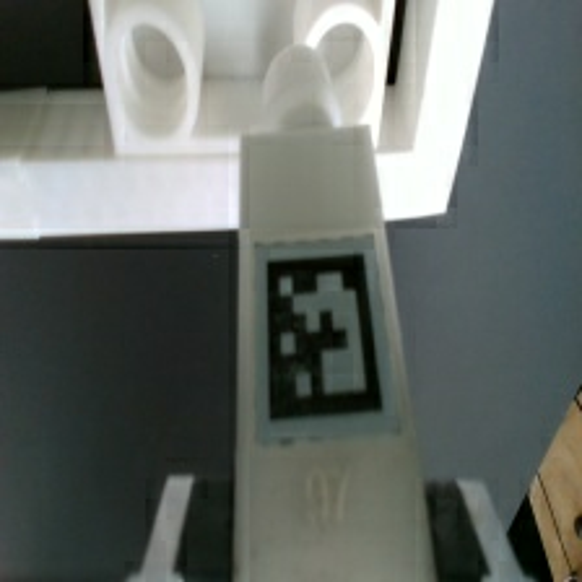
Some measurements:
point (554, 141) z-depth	8.1 in
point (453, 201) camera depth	8.5 in
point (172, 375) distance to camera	10.0 in
